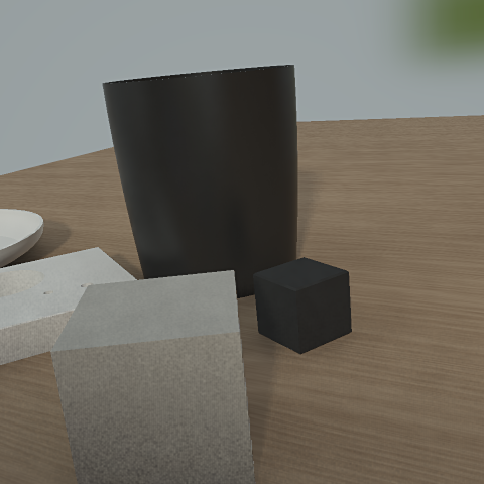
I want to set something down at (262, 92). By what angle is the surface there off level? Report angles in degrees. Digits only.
89
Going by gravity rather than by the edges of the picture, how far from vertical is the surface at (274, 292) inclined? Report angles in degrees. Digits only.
0
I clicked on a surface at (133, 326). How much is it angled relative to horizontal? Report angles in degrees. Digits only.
0
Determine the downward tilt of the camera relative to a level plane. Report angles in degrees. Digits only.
17
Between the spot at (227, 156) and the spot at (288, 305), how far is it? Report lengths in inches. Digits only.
3
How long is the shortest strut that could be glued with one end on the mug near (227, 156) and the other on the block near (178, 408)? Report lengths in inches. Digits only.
3
